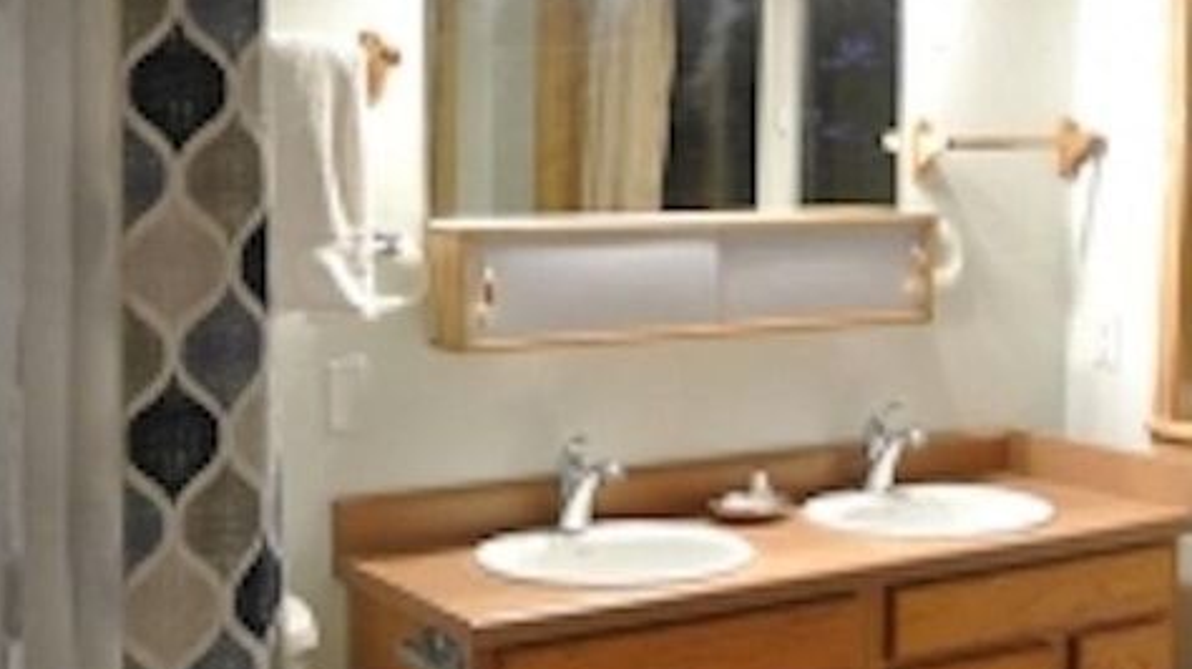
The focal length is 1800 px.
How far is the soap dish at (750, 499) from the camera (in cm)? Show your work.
Opposite edges: (713, 516), (770, 478)
Physical size ≈ 13.2 cm
Apparent size = √((770 − 713)² + (516 − 478)²) = 69 px
Distance = focal length × physical size ÷ apparent size = 1800 × 13.2 ÷ 69 = 344.3 cm
